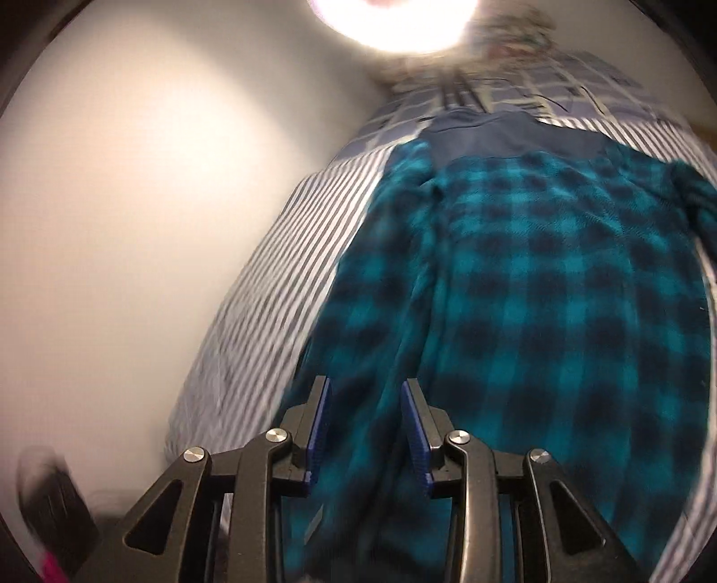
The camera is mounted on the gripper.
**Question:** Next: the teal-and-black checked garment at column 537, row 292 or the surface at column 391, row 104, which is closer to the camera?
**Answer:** The teal-and-black checked garment at column 537, row 292.

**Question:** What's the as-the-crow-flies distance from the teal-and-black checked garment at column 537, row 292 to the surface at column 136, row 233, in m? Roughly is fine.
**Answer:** 0.67 m.

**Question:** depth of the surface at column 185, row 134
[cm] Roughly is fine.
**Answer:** 46 cm.

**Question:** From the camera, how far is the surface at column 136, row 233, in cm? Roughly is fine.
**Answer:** 43 cm.

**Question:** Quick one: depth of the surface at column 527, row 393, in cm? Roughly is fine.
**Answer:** 15 cm.

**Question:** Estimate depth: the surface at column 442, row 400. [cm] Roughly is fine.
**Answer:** 18 cm.

